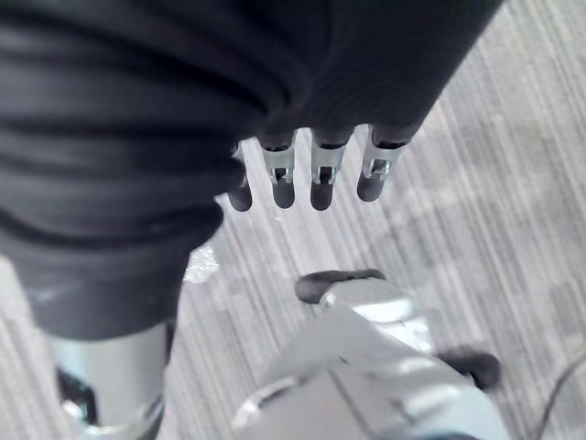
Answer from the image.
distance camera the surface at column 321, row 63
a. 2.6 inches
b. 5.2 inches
a
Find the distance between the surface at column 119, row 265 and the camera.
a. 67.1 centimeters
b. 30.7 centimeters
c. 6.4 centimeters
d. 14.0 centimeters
c
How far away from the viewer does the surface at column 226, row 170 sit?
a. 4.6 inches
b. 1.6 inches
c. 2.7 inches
c
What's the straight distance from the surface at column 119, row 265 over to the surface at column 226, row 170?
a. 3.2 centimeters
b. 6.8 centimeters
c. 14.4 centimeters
a
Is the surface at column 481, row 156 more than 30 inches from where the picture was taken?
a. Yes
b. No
b
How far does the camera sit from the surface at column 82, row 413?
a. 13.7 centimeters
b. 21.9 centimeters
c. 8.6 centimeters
c
